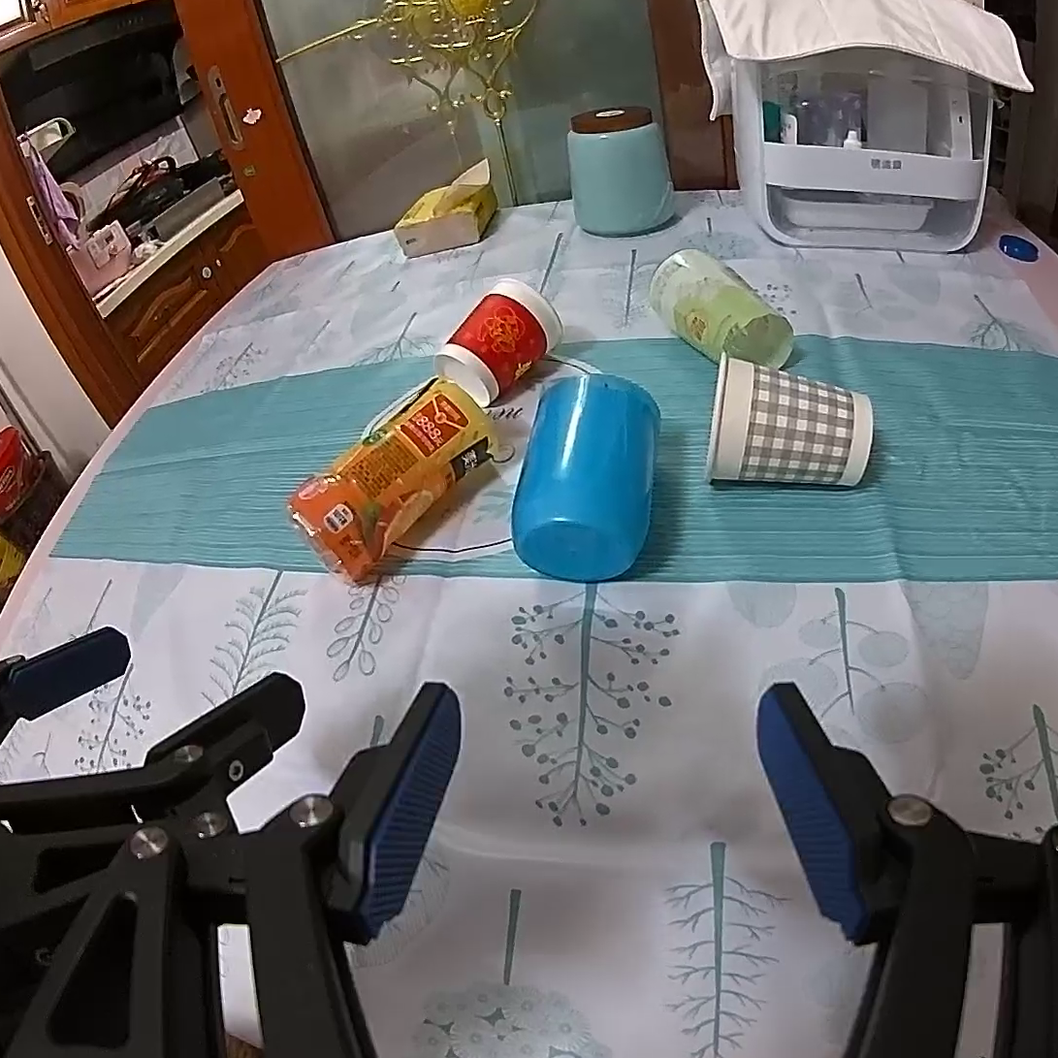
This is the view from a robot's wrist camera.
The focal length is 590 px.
**In the picture, would the blue plastic cup seen at (x=587, y=476) be moved right or left to get to the checked paper cup seen at (x=781, y=428)?
(A) right
(B) left**
(A)

**Taking the checked paper cup seen at (x=781, y=428) as the fixed target, in which direction, right or left, must the red paper cup seen at (x=511, y=327) travel within the frame?
(A) left
(B) right**
(B)

**is a 4 cm opening between the fingers wide enough for the blue plastic cup seen at (x=587, y=476)?
(A) Yes
(B) No**
(B)

